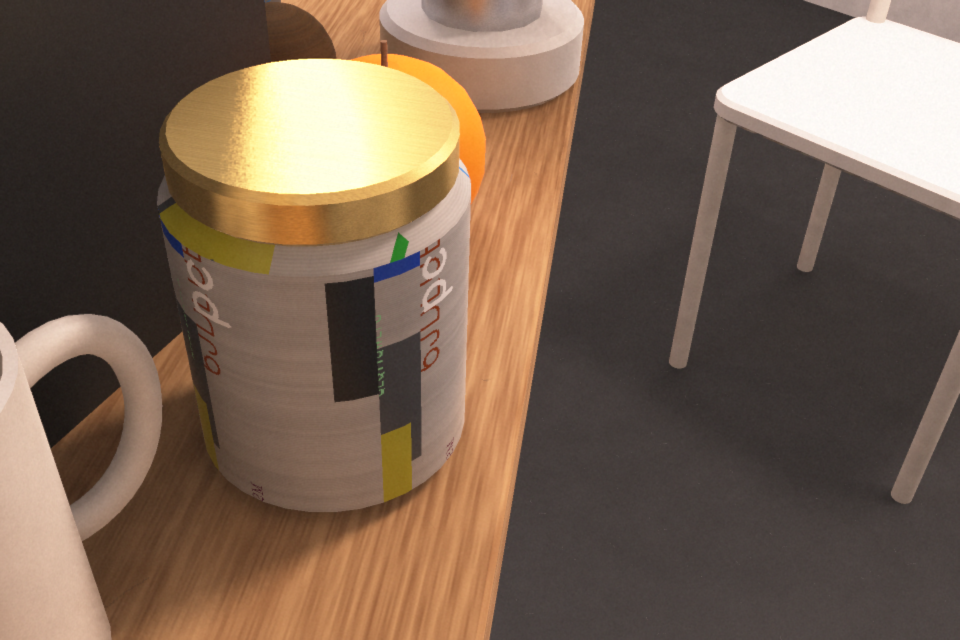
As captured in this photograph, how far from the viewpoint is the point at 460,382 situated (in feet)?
1.007

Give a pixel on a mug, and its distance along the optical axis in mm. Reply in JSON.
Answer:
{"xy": [34, 491], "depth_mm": 215}

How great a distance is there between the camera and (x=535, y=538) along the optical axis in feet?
4.314

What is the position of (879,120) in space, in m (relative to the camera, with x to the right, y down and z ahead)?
(0.501, -0.250, 1.266)

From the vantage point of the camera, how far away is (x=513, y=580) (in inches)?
49.70

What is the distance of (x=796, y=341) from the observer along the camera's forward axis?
5.401 feet

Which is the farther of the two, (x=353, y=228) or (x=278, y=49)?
(x=278, y=49)

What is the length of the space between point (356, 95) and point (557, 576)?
1.073 metres

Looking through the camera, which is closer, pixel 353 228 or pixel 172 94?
pixel 353 228

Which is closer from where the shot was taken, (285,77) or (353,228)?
(353,228)

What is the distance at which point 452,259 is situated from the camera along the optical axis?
0.269 m

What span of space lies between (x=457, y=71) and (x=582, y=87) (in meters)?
1.917

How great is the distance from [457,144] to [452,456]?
4.31 inches

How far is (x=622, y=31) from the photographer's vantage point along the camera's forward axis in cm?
260.8

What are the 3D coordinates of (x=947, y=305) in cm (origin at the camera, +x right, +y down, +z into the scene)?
(80.3, -2.5, 173.4)

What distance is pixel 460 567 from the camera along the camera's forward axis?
0.956 ft

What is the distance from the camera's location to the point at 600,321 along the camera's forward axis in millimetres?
1671

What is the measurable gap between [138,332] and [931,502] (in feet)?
4.250
